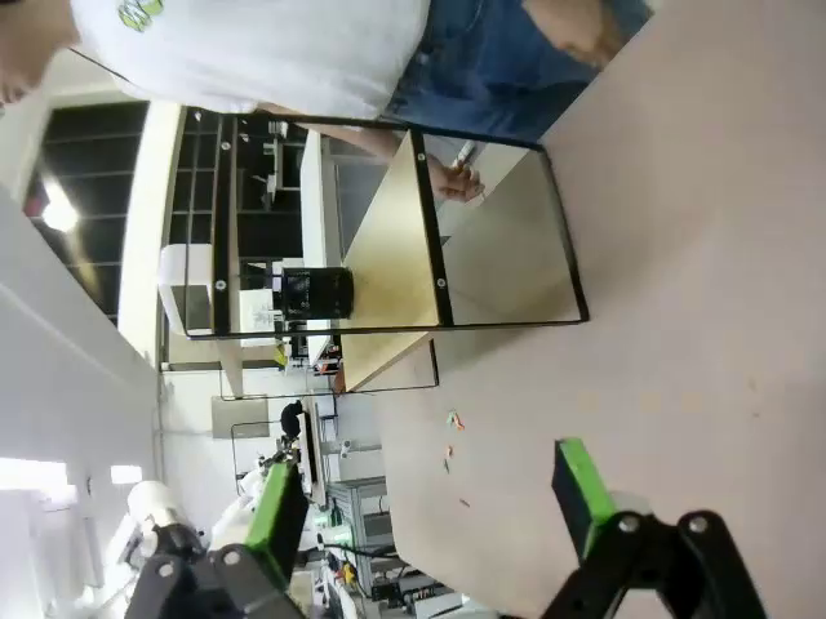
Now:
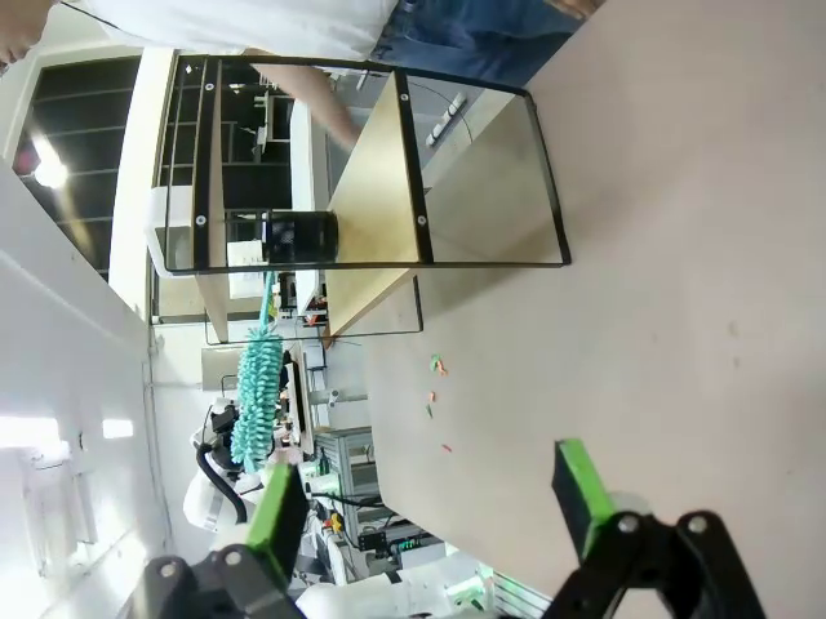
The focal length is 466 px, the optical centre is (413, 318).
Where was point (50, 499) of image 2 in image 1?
[58, 542]
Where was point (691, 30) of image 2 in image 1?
[706, 81]
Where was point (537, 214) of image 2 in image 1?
[554, 271]
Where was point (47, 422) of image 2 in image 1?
[54, 466]
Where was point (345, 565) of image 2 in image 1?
[357, 614]
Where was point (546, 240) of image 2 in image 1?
[564, 297]
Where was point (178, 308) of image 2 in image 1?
[189, 356]
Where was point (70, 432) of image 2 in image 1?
[78, 477]
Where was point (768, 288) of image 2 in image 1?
[789, 341]
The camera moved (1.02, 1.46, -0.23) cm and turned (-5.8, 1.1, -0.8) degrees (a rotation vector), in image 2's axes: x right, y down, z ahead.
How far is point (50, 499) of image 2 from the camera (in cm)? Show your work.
Same point in image 1: (58, 542)
Lens distortion: too large to triangulate
Depth ≈ 221.5 cm
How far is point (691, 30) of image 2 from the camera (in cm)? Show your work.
Same point in image 1: (706, 81)
Lens distortion: too large to triangulate
Depth ≈ 26.5 cm
